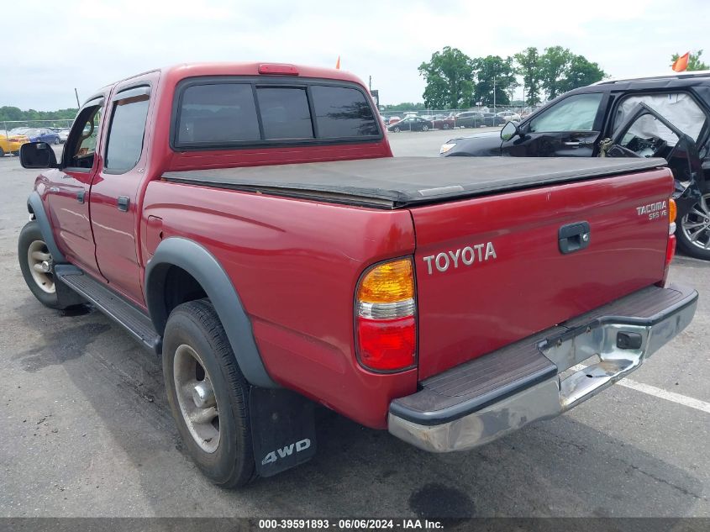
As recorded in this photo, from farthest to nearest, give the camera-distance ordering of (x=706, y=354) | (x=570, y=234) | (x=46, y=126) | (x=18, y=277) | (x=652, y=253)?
(x=46, y=126)
(x=18, y=277)
(x=706, y=354)
(x=652, y=253)
(x=570, y=234)

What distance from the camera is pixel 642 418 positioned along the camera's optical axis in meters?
3.26

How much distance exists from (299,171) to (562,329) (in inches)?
62.6

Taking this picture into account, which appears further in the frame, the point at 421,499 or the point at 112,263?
the point at 112,263

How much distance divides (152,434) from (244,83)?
88.1 inches

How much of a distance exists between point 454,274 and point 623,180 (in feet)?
3.66

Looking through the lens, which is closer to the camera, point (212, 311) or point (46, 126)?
point (212, 311)

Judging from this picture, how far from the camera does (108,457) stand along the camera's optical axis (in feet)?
9.87

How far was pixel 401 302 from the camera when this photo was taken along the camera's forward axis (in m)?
1.83

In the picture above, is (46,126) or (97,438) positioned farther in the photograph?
(46,126)

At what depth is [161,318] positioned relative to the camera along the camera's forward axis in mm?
3061

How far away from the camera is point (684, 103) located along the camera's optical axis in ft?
20.3

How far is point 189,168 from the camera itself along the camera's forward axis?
3350 mm

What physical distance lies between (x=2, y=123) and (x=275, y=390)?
40.0 metres

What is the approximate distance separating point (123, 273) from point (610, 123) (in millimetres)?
5614

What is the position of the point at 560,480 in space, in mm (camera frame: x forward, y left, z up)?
(2732, -997, -1038)

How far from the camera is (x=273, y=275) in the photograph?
6.87 ft

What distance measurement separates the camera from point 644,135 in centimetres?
645

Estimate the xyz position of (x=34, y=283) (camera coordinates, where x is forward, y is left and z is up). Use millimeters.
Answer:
(5383, 3055, -168)

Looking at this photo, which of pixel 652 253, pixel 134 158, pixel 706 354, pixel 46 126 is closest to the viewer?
pixel 652 253

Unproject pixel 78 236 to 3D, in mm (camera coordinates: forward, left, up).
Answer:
(4184, 2050, 218)

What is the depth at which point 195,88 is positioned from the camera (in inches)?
135

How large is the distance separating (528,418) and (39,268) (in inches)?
194
